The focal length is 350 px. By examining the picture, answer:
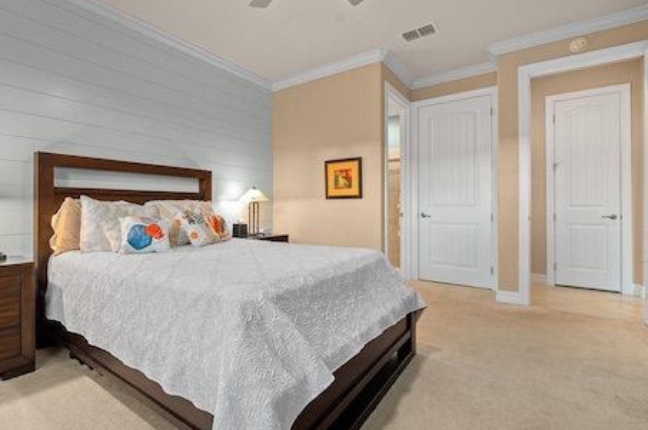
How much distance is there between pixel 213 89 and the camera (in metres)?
3.91

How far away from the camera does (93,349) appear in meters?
1.96

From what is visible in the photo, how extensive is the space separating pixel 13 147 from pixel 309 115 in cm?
320

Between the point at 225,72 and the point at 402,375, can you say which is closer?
the point at 402,375

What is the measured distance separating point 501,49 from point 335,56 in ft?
5.88

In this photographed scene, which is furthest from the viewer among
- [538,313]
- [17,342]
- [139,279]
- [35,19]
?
[538,313]

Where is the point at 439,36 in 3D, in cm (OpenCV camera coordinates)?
(117, -188, 378)

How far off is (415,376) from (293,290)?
4.03ft

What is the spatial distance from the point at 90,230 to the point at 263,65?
288cm

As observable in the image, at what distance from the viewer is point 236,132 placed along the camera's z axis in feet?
13.9

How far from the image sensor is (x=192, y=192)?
3.67 m

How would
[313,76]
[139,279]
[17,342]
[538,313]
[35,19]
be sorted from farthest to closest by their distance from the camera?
[313,76]
[538,313]
[35,19]
[17,342]
[139,279]

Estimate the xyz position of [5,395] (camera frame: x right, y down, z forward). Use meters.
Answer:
(-1.79, 1.01, 1.76)

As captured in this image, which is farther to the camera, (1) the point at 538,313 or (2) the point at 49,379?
(1) the point at 538,313

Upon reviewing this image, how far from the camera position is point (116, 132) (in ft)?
9.56

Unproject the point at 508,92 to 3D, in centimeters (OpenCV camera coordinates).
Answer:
(196, -135, 404)

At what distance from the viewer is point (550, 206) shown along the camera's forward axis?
495cm

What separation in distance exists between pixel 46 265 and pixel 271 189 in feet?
9.58

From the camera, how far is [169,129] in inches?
134

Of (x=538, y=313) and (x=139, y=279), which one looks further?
(x=538, y=313)

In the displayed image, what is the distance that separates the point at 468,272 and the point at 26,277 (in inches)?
184

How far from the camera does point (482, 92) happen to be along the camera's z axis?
4655mm

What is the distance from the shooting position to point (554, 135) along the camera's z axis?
4875 millimetres
